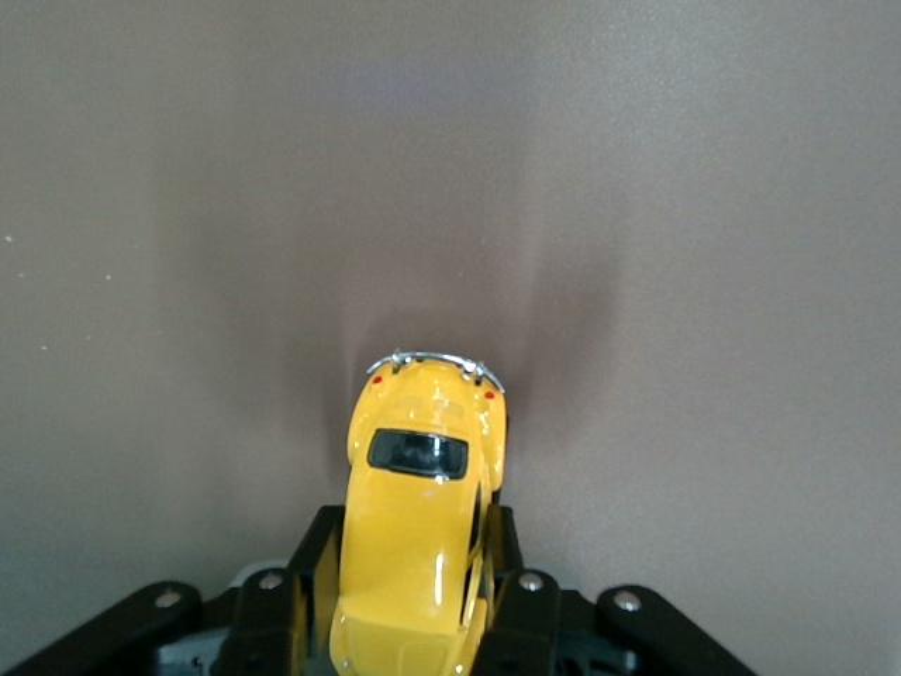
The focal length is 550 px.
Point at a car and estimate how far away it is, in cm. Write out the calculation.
Location: (427, 435)
Opposite edges: (347, 510), (483, 522)
Span in pixels = √((483 - 347)² + (522 - 510)²) = 137 px
True span ≈ 3.7 cm
Distance = focal length × true span / span in pixels = 550 × 3.7 / 137 = 14.9 cm
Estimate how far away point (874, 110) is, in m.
0.144
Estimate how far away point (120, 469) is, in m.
0.180
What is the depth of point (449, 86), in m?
0.153
